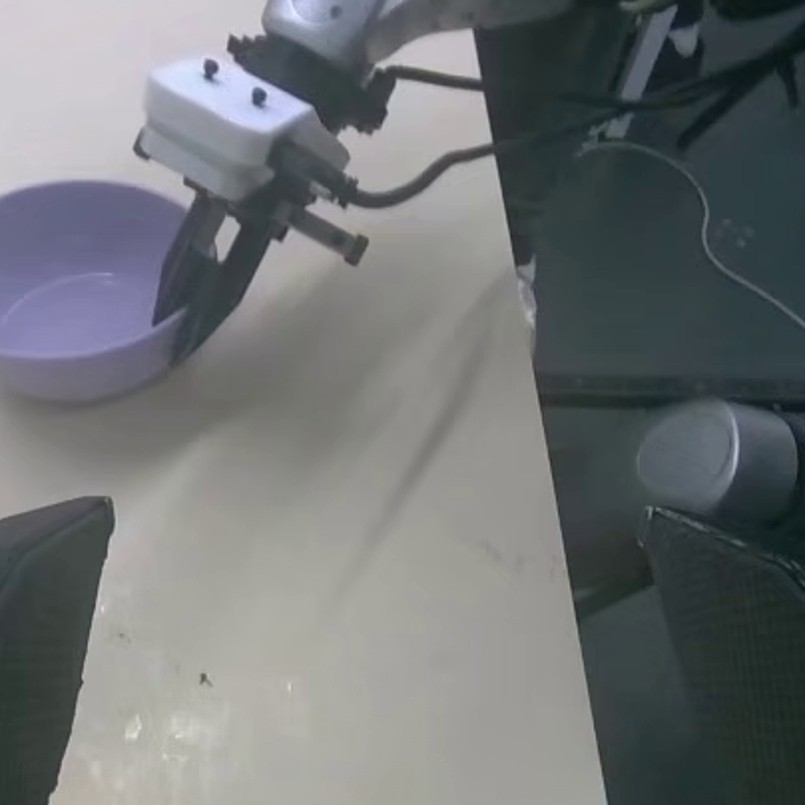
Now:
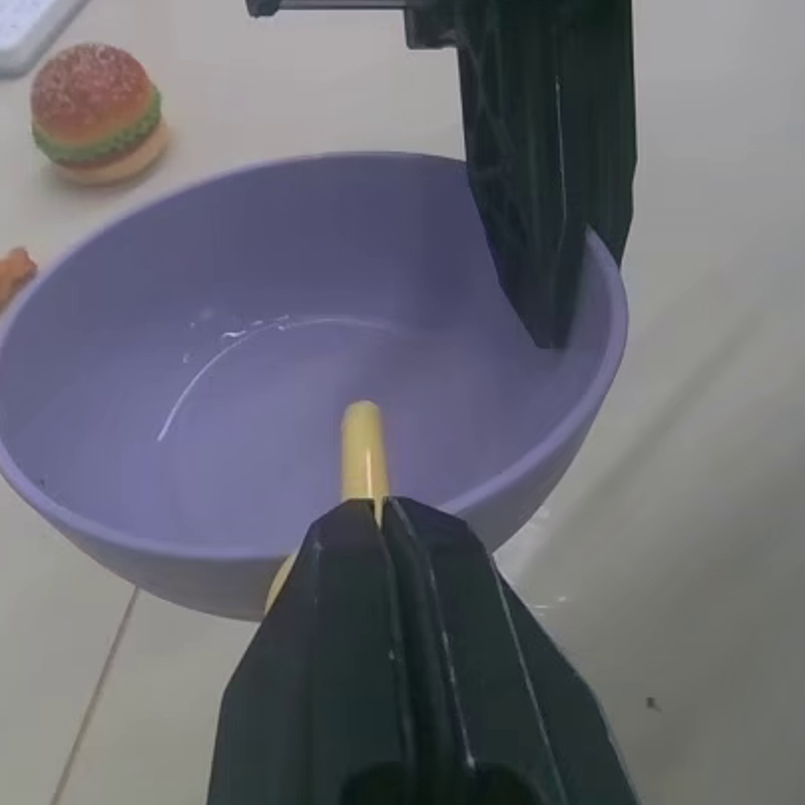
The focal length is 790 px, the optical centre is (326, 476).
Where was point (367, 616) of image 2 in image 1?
on the gripper
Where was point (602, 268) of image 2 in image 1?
moved
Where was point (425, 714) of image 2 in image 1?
on the gripper
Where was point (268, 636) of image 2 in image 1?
on the gripper
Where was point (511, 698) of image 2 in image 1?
on the gripper
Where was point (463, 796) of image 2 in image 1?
on the gripper
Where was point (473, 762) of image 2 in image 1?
on the gripper
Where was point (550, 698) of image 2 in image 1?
on the gripper
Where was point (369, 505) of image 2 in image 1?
on the gripper
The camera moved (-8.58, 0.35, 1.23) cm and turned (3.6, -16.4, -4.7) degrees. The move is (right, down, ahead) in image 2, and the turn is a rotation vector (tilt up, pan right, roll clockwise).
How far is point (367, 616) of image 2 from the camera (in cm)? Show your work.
Match in image 1: it moves with the camera, so can't triangulate
Depth ≈ 6.8 cm
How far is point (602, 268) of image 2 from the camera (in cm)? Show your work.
Match in image 1: it moved, so can't triangulate
Depth ≈ 14.0 cm
